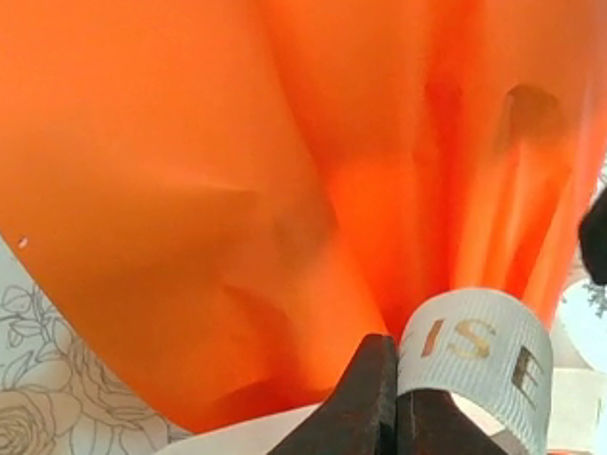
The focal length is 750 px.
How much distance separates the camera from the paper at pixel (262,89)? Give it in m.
0.197m
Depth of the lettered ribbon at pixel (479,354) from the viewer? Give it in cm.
12.1cm
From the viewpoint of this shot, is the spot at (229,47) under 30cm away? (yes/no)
yes
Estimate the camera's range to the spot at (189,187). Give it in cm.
18.0cm
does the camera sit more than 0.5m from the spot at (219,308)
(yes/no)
no
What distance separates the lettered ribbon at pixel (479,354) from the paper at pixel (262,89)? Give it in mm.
102mm
